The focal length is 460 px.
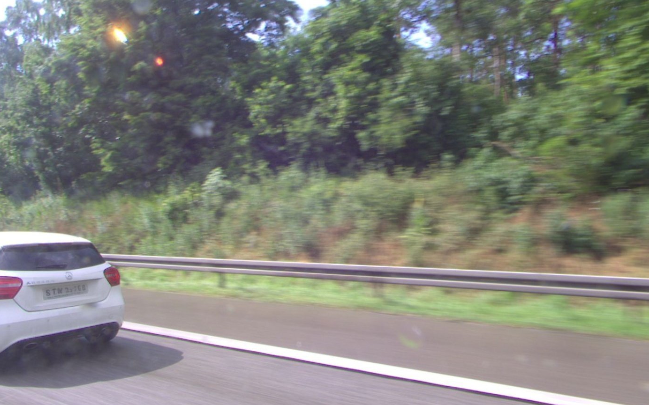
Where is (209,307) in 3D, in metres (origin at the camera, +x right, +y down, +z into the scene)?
(-2.12, 1.87, 8.40)

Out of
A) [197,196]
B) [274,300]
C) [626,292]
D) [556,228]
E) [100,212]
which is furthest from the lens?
[100,212]

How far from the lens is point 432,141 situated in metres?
15.5

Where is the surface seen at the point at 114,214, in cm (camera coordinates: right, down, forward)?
(-911, 50, 1976)

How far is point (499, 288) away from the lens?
7.47 m

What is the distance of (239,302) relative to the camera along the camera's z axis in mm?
9036

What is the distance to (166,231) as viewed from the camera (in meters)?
16.4

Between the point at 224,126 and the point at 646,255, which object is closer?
the point at 646,255

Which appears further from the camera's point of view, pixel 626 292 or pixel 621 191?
pixel 621 191

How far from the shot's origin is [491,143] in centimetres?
1562

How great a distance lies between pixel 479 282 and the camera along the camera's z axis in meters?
7.65

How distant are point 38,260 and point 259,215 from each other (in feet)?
36.1

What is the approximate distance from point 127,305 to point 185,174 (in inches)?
672

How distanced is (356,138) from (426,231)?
7266 millimetres

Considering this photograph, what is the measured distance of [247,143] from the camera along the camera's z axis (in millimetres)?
19057

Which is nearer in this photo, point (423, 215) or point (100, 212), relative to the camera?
point (423, 215)

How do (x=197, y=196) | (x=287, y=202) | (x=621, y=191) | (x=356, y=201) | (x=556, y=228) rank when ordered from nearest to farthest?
(x=556, y=228)
(x=621, y=191)
(x=356, y=201)
(x=287, y=202)
(x=197, y=196)

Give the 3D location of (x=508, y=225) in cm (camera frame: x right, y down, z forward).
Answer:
(451, 56, 1142)

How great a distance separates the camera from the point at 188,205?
17.7 m

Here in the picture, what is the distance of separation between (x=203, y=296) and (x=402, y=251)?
512cm

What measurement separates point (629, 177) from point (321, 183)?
8716mm

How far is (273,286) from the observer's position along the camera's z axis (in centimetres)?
1167

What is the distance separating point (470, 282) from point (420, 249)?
13.0 ft
